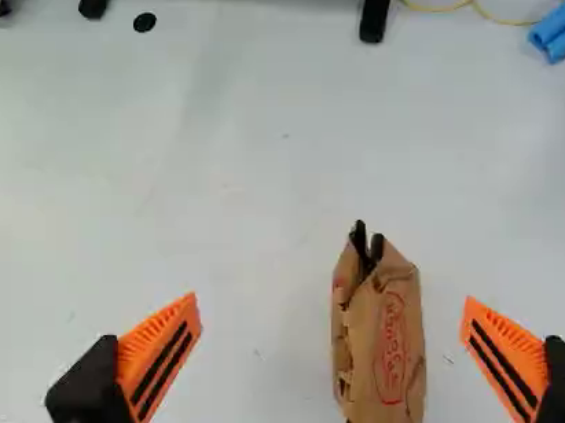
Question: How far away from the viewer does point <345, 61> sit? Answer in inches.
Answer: 35.5 in

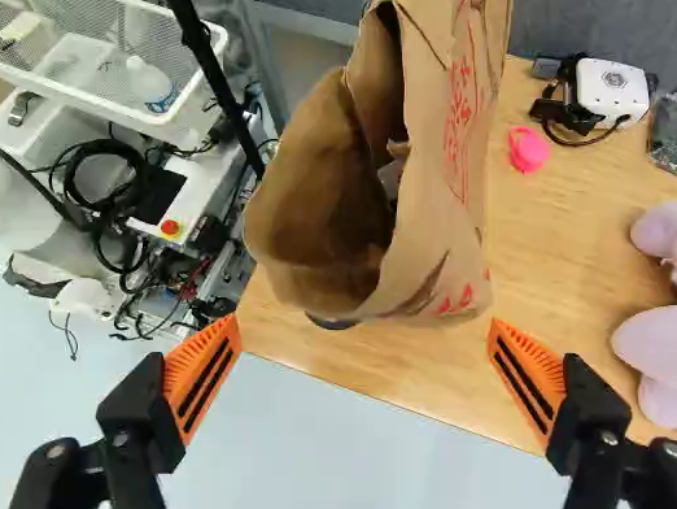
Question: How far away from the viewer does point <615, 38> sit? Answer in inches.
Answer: 18.5 in

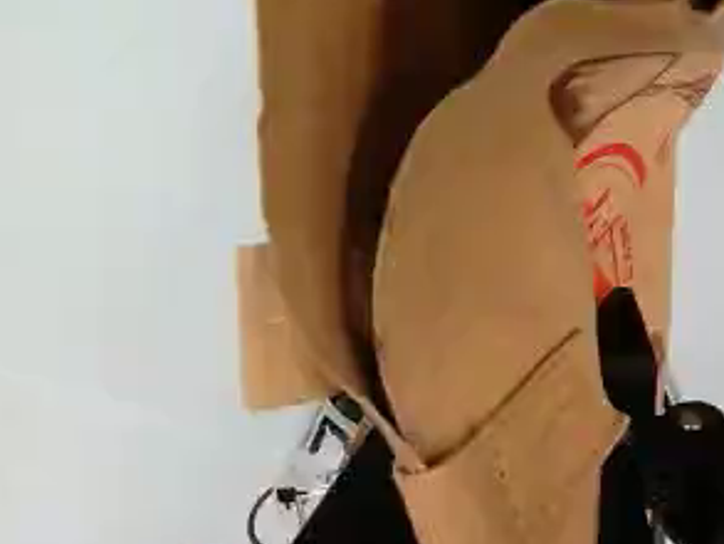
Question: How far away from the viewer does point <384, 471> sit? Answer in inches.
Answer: 4.9 in

